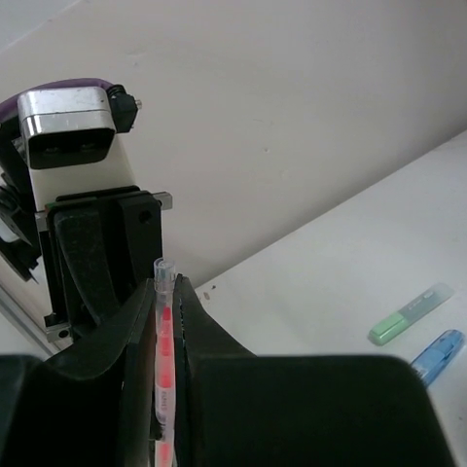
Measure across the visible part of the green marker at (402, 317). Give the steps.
Actual size ≈ 12.2 cm
Endpoints: (371, 340), (447, 286)
Apparent size = √((447 - 371)² + (340 - 286)²) = 93 px
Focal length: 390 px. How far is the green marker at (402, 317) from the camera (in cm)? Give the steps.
Distance from the camera = focal length × actual size / apparent size = 390 × 12.2 / 93 = 51.2 cm
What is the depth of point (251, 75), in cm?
68.9
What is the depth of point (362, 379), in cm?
3.2
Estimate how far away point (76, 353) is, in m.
0.08
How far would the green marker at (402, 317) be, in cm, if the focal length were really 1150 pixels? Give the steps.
Distance from the camera = focal length × actual size / apparent size = 1150 × 12.2 / 93 = 150.9 cm
